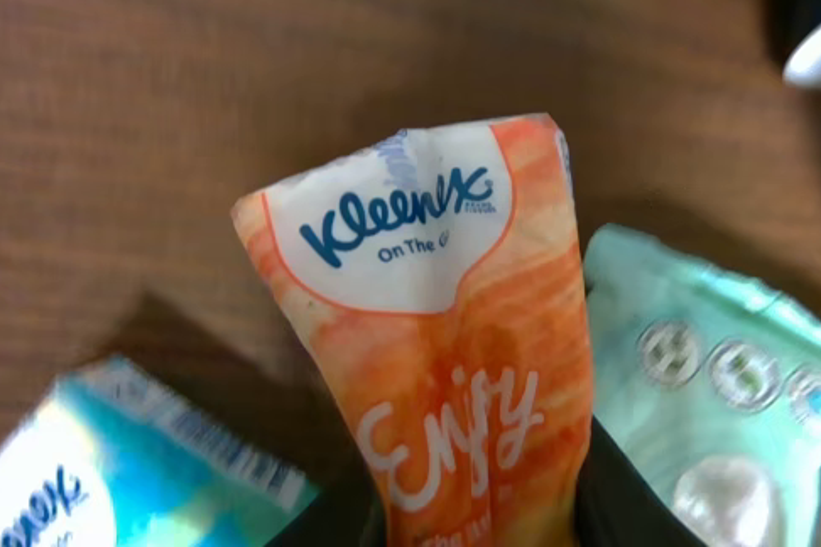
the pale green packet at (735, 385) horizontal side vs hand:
right
